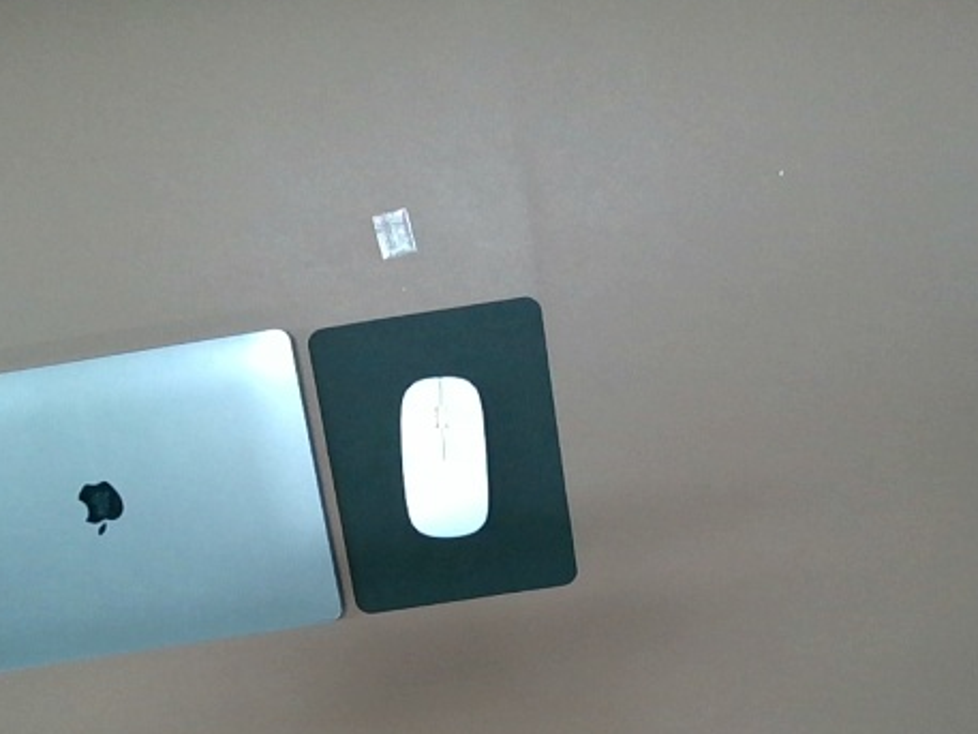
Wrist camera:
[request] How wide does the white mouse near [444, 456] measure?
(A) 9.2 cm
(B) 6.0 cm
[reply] (B) 6.0 cm
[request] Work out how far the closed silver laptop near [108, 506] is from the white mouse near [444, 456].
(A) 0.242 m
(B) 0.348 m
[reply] (A) 0.242 m
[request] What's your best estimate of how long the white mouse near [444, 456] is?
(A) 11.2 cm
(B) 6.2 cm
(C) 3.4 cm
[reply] (A) 11.2 cm
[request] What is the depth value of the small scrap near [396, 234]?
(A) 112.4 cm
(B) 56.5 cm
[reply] (B) 56.5 cm
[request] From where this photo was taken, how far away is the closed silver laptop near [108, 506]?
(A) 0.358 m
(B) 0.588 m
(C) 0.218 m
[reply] (B) 0.588 m
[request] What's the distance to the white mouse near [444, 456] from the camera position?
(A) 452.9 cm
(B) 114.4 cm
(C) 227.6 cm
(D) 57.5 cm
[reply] (D) 57.5 cm
